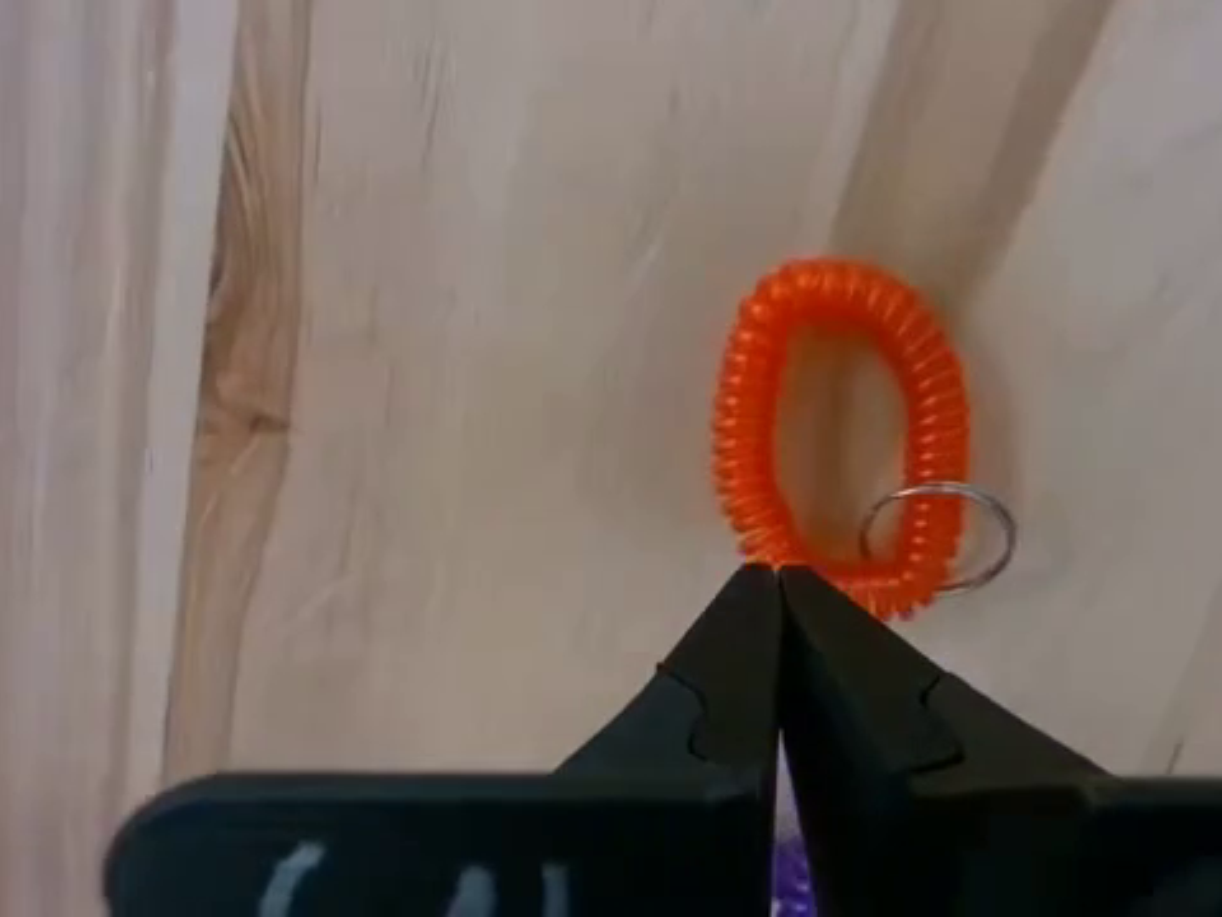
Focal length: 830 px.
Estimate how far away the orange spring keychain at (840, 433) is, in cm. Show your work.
Actual size ≈ 6.1 cm
Endpoints: (782, 265), (902, 614)
Size in the image = √((902 − 782)² + (614 − 265)²) = 369 px
Depth = focal length × actual size / size in the image = 830 × 6.1 / 369 = 13.7 cm
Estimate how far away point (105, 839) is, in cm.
16.1
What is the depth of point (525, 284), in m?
0.133
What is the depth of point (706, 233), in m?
0.131
